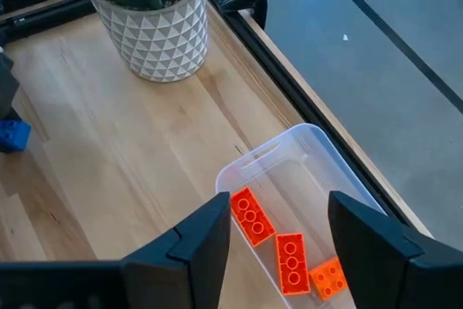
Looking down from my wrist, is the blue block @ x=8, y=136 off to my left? Yes
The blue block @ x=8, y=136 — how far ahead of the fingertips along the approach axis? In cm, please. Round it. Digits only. 21
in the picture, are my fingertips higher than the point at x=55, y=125 No
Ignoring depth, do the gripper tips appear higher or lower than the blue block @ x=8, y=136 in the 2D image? Lower
